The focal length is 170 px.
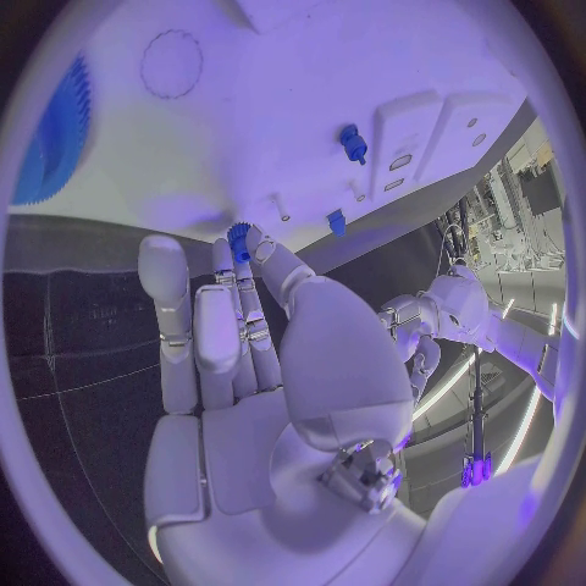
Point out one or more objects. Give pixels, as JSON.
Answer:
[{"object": "small blue gear", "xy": [239, 236]}, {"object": "larger blue gear", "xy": [55, 128]}]

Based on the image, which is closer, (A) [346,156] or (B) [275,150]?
(B) [275,150]

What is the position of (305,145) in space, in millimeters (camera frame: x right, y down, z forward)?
(12, -75, 88)

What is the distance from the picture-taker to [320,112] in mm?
68

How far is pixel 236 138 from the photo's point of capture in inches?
2.70

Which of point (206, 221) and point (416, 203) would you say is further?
point (416, 203)

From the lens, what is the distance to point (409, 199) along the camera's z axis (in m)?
0.213

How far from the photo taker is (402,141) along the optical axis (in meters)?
0.087

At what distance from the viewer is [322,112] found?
2.69 inches

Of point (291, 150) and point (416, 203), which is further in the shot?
point (416, 203)

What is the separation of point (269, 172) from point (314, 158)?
3.3 centimetres

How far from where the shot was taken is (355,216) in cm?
22.2

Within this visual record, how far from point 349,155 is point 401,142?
5.4cm

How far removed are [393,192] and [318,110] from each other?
0.154m

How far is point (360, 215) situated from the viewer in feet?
0.737

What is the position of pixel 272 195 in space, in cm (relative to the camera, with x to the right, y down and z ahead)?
(-1.2, -6.4, 12.5)

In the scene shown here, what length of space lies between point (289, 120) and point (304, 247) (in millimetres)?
212

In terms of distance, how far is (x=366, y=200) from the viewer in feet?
0.594
